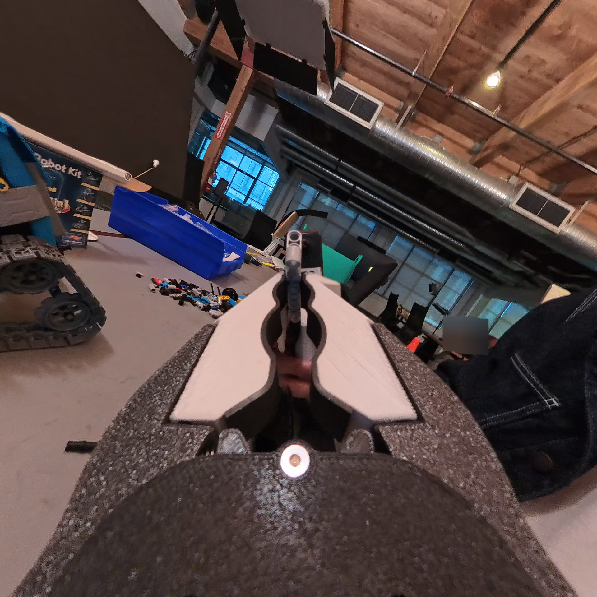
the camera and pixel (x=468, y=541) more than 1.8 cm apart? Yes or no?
Yes.
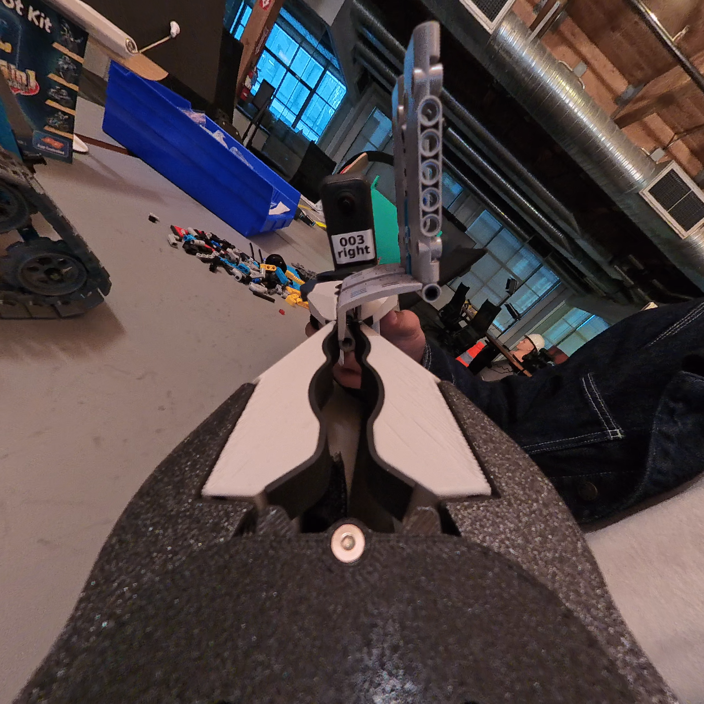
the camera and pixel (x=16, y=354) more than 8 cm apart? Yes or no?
Yes.
